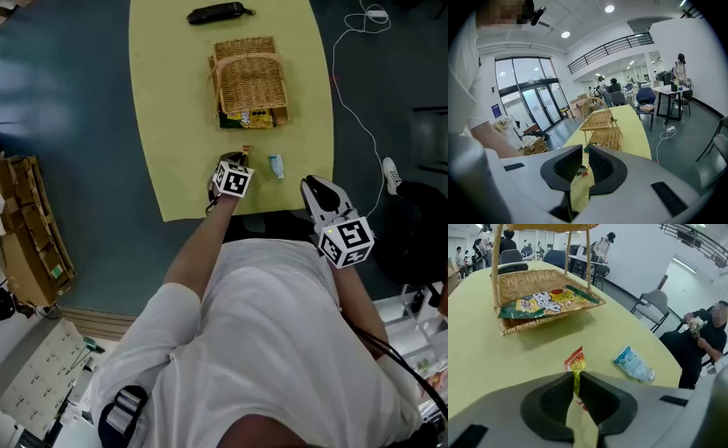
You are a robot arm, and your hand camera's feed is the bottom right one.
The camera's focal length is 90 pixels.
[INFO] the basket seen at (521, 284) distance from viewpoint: 21.5 centimeters.
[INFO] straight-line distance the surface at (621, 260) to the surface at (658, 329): 248.8 centimeters.
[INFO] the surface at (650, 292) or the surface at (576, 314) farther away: The surface at (650, 292).
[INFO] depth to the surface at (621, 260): 246.3 centimeters.
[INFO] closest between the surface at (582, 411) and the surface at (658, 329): The surface at (582, 411).
